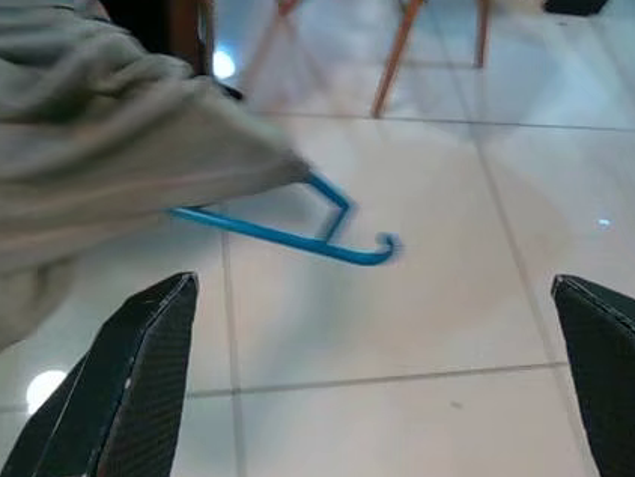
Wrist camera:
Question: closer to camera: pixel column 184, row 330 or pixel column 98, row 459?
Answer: Pixel column 98, row 459 is in front.

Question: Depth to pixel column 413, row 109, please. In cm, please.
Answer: Its depth is about 121.1 cm.

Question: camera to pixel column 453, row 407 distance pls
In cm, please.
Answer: Its depth is about 92.8 cm.

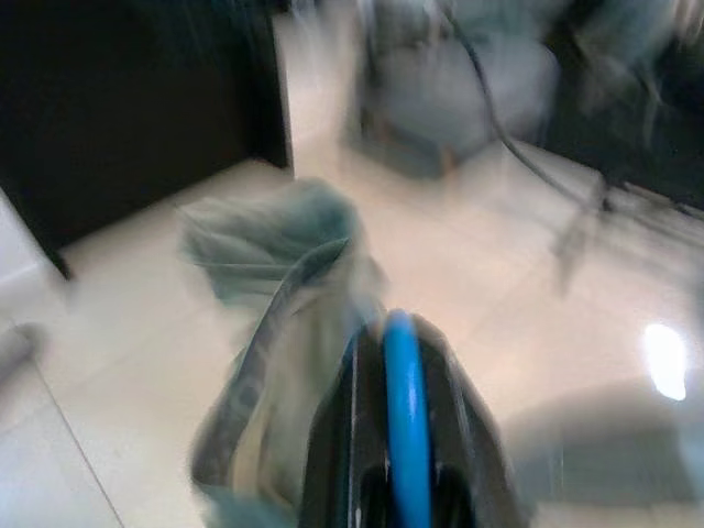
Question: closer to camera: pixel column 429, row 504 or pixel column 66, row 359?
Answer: Pixel column 429, row 504 is in front.

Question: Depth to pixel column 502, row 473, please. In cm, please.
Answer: Its depth is about 6.4 cm.

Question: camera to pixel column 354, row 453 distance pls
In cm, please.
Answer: Its depth is about 7.2 cm.

